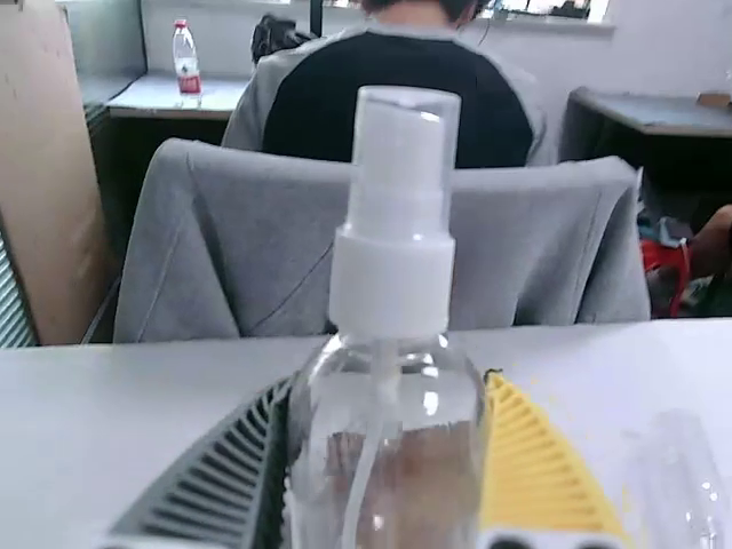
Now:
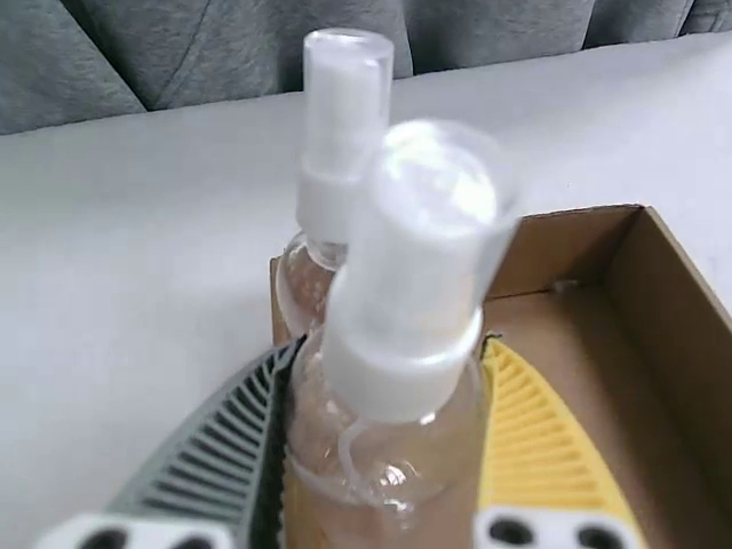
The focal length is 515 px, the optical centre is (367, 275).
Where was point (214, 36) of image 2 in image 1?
[296, 302]
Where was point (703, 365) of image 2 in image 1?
hidden
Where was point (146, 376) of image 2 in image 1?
hidden
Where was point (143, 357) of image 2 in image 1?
hidden
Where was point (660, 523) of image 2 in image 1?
out of view
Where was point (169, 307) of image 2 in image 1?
hidden
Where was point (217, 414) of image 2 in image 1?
on the gripper
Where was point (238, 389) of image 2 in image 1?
on the gripper
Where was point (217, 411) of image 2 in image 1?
on the gripper
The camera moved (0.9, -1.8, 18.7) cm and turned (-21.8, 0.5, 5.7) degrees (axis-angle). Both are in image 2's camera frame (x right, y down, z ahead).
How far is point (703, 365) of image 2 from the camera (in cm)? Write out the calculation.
In image 1: hidden, so can't triangulate
Estimated depth ≈ 18.8 cm
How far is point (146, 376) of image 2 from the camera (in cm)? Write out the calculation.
In image 1: hidden, so can't triangulate
Estimated depth ≈ 23.7 cm
